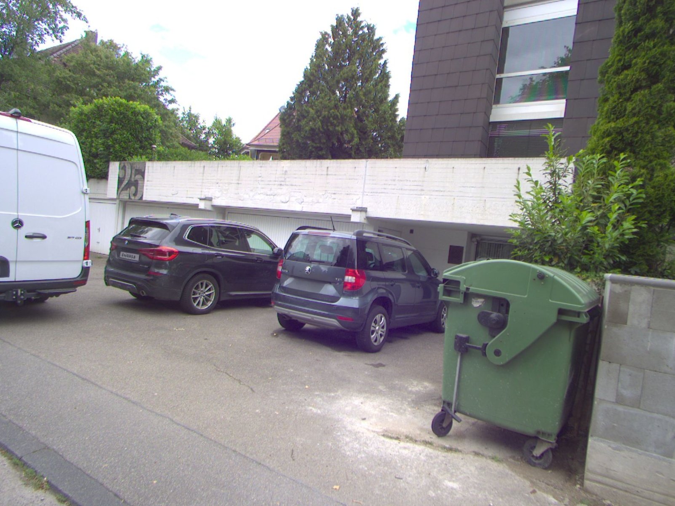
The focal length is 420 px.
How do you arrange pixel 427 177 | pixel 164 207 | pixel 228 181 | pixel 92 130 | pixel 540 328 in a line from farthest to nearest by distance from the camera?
pixel 92 130 > pixel 164 207 > pixel 228 181 > pixel 427 177 > pixel 540 328

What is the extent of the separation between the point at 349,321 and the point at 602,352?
3.10m

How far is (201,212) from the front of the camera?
1391 cm

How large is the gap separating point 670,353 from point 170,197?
45.1 ft

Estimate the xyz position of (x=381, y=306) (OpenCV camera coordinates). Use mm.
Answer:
(631, 750, 5978)

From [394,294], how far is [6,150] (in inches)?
210

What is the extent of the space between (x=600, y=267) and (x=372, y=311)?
2.84 metres

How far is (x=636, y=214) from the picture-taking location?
4229 millimetres

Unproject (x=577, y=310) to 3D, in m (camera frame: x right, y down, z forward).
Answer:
(1.59, 0.37, 2.73)

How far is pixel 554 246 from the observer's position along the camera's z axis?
4192 mm

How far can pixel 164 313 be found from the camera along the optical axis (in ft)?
23.3

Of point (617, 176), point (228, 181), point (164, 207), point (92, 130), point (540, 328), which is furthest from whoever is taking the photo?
point (92, 130)

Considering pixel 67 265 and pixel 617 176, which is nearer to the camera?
pixel 617 176

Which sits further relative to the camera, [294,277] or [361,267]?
[294,277]

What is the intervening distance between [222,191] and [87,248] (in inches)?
261

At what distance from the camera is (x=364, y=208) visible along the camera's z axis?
9.94 meters

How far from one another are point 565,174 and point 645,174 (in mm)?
725

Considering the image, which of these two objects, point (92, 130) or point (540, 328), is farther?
point (92, 130)

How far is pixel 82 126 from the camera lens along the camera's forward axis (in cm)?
1652

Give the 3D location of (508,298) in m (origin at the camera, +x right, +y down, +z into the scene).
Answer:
(1.24, 0.32, 2.97)

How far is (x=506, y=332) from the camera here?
3.02 meters

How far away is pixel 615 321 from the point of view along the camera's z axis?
2.69 meters

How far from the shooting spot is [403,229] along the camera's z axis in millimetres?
11839
